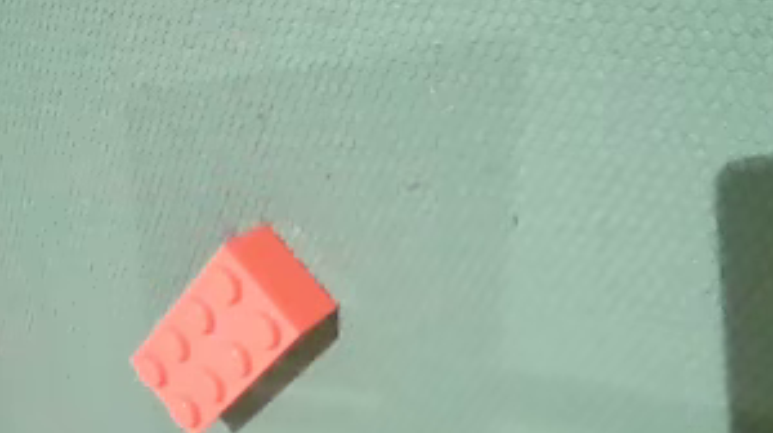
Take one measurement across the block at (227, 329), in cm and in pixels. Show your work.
Real span ≈ 1.8 cm
Endpoints: (189, 287), (265, 370)
Span in the image = sqrt((265 - 189)^2 + (370 - 287)^2) = 113 px
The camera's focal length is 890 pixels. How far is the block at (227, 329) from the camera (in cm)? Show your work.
Depth = focal length * real span / span in the image = 890 * 1.8 / 113 = 14.2 cm
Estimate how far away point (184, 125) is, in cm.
13.9
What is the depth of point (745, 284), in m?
0.10
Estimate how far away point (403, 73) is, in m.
0.11
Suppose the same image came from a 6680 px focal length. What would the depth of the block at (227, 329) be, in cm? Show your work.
Depth = focal length * real span / span in the image = 6680 * 1.8 / 113 = 106.4 cm
